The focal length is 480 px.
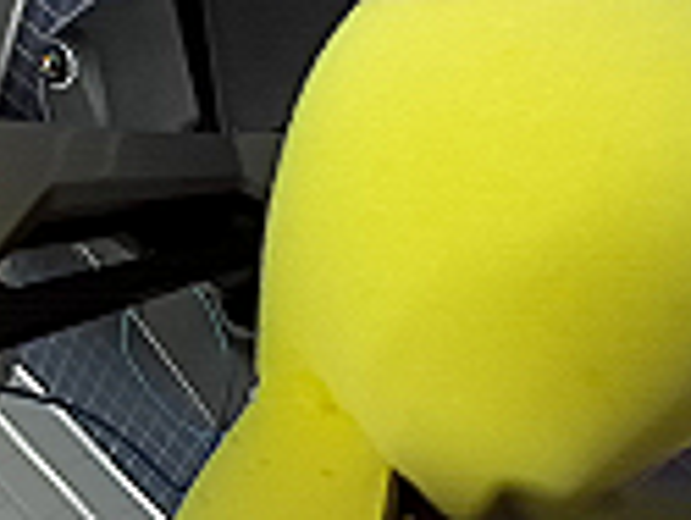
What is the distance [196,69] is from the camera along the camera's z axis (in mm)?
516

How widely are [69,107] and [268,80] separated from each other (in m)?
0.261

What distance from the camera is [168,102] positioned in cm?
52.2

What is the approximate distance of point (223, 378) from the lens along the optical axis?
50.9 centimetres

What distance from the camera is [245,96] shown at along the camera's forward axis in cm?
51.1

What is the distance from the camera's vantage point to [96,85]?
0.560m

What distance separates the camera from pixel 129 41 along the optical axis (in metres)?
0.536

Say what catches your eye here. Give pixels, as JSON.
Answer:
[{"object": "sponge", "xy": [527, 251]}]

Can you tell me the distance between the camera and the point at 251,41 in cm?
50.9

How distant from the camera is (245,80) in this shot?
20.12 inches

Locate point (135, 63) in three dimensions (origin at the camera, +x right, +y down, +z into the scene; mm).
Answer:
(-230, -216, 536)

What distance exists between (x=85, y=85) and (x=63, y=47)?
5.0 cm

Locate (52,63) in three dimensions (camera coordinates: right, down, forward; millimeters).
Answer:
(-334, -224, 558)
